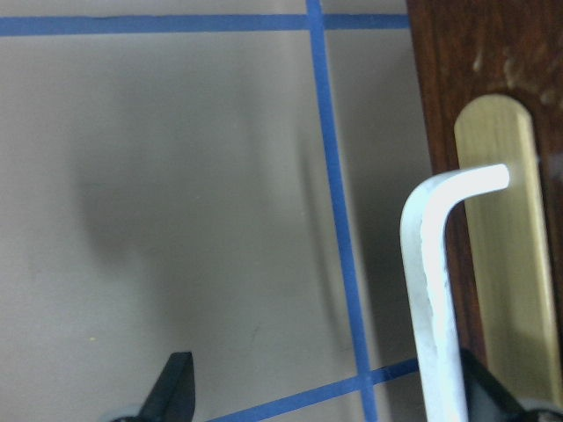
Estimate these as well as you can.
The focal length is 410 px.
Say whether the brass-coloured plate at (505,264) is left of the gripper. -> nope
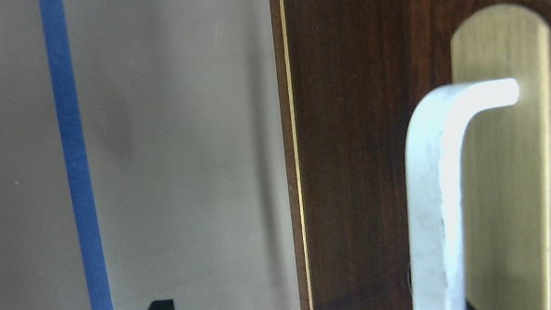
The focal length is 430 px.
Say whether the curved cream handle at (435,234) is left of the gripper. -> nope
